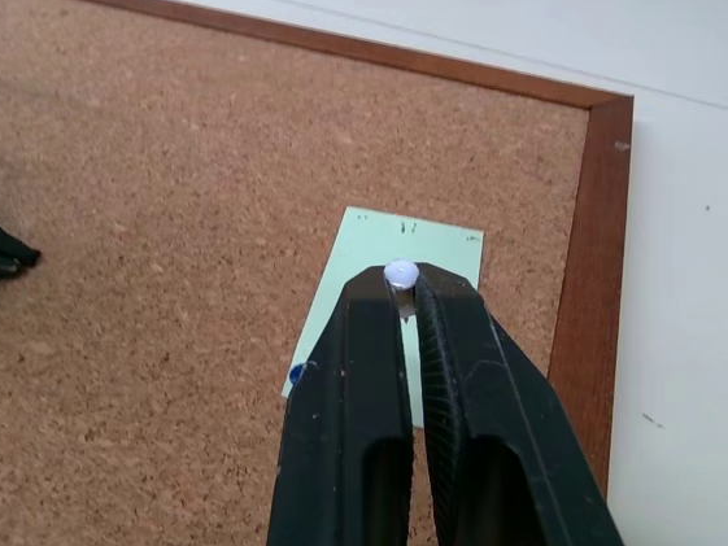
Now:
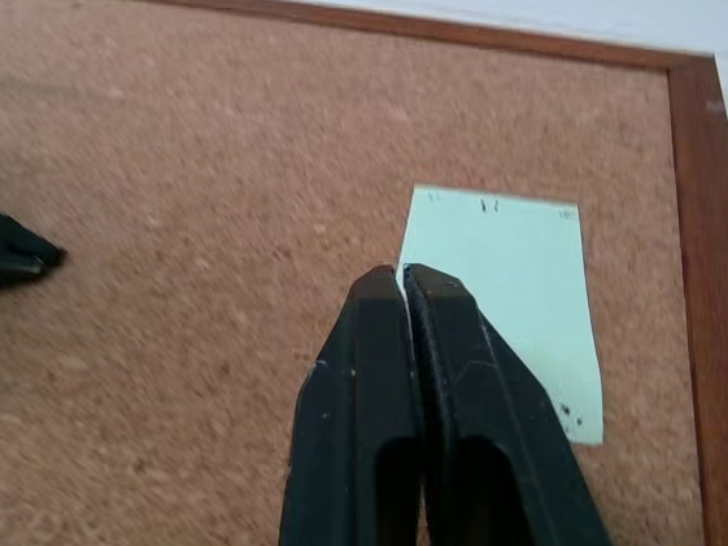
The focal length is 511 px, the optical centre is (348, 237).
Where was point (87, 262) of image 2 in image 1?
[58, 262]
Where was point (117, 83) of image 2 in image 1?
[96, 93]
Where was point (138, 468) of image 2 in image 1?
[88, 437]
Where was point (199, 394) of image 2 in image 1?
[143, 379]
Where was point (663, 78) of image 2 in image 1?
[586, 115]
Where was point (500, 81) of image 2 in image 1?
[440, 110]
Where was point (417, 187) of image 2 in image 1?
[349, 207]
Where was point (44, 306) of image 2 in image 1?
[19, 298]
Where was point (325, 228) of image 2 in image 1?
[265, 241]
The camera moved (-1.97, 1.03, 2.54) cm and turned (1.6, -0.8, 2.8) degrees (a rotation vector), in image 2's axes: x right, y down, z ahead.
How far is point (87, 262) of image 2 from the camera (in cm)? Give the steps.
In image 1: (58, 262)
Lens distortion: small
Corrected for the turn = (58, 262) rotated by (-1.6, 0.8, -2.8) degrees = (69, 290)
Disparity in y = 290 − 262 = 28 px
Pixels from centre = 290 − 237 = 53 px
Depth = (focal length × move down − pixels from centre × move ahead) ÷ disparity = (511 × 1.03 − 53 × 2.54) ÷ 28 = (526.33 − 134.62) ÷ 28 = 391.71 ÷ 28 = 14.0 cm
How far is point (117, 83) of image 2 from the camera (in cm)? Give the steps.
In image 1: (96, 93)
Lens distortion: small
Corrected for the turn = (96, 93) rotated by (-1.6, 0.8, -2.8) degrees = (100, 121)
Disparity in y = 121 − 83 = 38 px
Pixels from centre = 121 − 237 = -116 px
Depth = (focal length × move down − pixels from centre × move ahead) ÷ disparity = (511 × 1.03 − (-116) × 2.54) ÷ 38 = (526.33 − (-294.64)) ÷ 38 = 820.97 ÷ 38 = 21.6 cm
